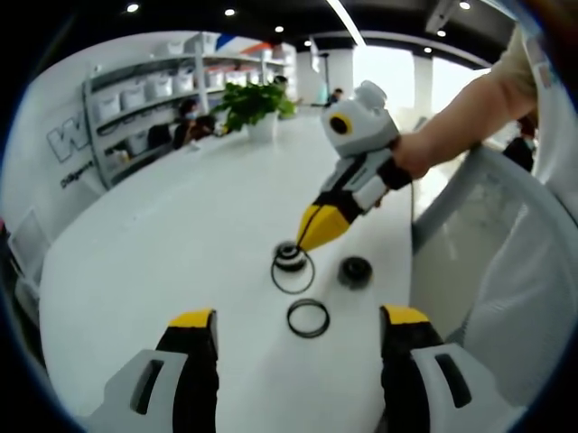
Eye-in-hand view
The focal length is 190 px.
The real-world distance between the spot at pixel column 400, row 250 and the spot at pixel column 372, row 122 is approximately 19 centimetres.
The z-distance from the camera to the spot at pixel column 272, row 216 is 34 centimetres.
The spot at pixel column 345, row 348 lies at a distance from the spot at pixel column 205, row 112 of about 258 centimetres.
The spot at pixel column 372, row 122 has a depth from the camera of 16 centimetres.
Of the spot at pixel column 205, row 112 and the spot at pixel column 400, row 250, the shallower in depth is the spot at pixel column 400, row 250.
